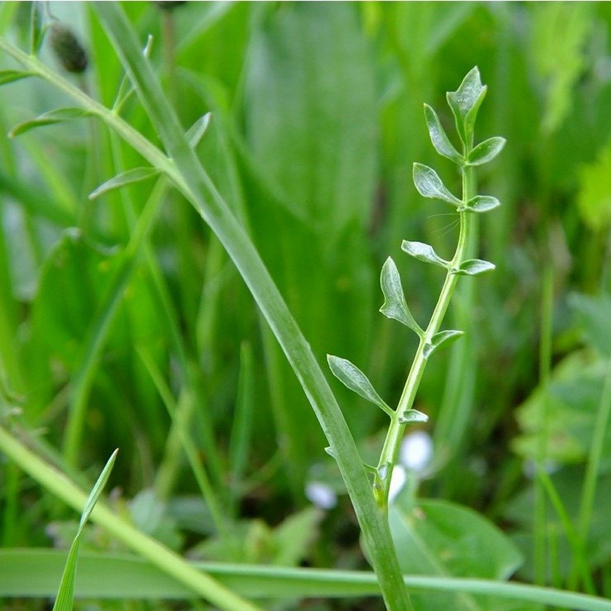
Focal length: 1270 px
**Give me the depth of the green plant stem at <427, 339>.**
134 mm

